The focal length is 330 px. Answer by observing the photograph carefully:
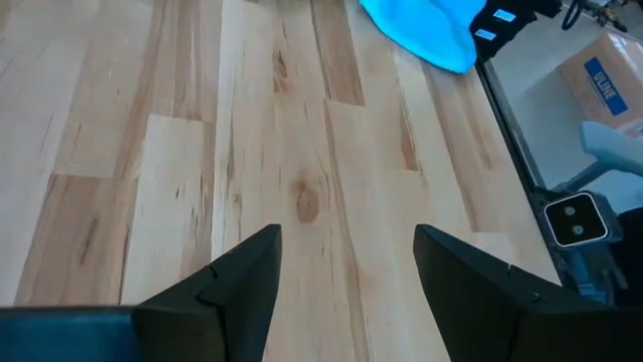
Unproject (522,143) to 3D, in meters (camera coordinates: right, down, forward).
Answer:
(1.208, -0.248, 1.960)

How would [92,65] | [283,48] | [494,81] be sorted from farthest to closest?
[494,81], [283,48], [92,65]

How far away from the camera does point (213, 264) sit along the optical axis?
7.4cm

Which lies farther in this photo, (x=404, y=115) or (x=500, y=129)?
(x=500, y=129)

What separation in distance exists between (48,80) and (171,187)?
0.102 metres

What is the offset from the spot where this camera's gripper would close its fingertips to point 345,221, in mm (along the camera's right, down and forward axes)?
(6, 9, 133)

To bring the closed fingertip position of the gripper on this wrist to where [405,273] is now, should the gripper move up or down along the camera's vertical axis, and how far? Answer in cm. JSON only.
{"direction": "down", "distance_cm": 4.7}

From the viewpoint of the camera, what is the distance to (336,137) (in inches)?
10.81

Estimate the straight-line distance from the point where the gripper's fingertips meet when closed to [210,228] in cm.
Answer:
12.2

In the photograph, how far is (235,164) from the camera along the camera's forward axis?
0.745 feet

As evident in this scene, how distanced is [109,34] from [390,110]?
0.781ft

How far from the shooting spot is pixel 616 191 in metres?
1.203

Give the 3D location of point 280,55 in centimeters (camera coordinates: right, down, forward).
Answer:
(-3.9, -11.5, 29.1)

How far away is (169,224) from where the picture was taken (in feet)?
0.634

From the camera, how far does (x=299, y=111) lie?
0.890ft

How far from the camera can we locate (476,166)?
1.089 feet

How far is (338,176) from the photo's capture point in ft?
0.845

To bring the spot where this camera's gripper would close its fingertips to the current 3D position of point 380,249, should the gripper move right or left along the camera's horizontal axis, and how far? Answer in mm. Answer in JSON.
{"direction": "right", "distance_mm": 32}

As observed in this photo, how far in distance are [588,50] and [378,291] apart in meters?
3.130

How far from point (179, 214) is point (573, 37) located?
4.087 metres

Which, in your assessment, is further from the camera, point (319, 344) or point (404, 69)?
point (404, 69)

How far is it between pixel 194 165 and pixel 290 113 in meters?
0.090

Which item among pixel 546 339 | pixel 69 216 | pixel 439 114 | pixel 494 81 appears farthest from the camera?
pixel 494 81

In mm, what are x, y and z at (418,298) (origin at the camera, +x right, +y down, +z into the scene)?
(69, 84, 238)

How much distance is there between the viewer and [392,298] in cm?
23.0

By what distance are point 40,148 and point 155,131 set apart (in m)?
0.061

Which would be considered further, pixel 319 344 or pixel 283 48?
pixel 283 48
